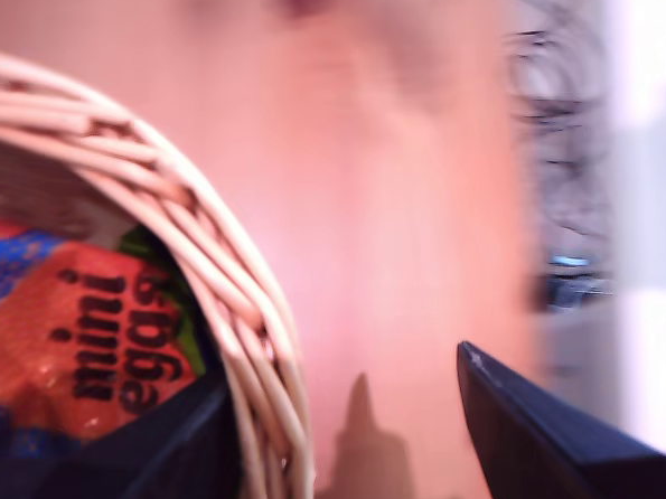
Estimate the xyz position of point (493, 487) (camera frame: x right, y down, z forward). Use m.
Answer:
(0.034, 0.051, 0.109)

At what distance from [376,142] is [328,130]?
0.024 meters

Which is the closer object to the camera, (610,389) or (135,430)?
(135,430)

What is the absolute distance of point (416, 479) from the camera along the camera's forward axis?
213 mm

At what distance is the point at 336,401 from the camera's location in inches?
8.38

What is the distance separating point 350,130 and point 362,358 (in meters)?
0.106

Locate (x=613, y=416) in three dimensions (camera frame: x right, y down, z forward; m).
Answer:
(0.132, 0.079, 0.237)

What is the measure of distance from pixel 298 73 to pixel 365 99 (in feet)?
0.112

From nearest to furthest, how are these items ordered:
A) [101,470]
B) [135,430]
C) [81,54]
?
[101,470] → [135,430] → [81,54]

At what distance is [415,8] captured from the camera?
0.854 ft

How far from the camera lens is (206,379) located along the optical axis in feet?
0.361

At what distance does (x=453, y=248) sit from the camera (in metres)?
0.237

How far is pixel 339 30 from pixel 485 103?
81mm

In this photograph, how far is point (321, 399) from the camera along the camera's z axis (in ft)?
0.695

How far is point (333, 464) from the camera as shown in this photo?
0.682 feet

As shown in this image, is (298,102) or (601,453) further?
(298,102)

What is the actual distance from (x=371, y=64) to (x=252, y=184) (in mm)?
86

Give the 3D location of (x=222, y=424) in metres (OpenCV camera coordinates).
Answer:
(-0.023, 0.036, 0.104)

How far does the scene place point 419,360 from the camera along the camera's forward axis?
0.223 m

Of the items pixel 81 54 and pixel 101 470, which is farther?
pixel 81 54

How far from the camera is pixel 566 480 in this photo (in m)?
0.079

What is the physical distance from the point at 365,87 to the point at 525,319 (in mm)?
134

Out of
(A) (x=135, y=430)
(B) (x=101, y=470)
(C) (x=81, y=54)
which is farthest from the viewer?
(C) (x=81, y=54)
